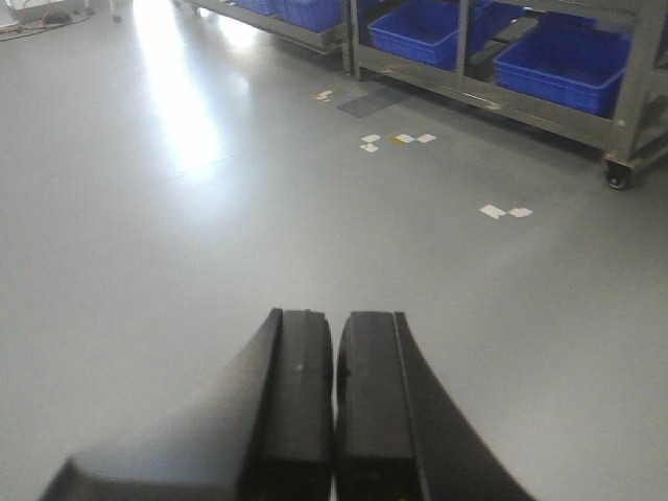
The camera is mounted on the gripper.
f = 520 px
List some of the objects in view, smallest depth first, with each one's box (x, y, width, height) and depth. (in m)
metal shelf rack: [345, 0, 323, 189]; 1.545 m
blue plastic bin: [495, 24, 135, 92]; 1.977 m
blue plastic bin: [540, 13, 56, 14]; 1.994 m
blue plastic bin: [369, 0, 155, 70]; 2.452 m
metal shelf rack: [184, 0, 163, 54]; 2.576 m

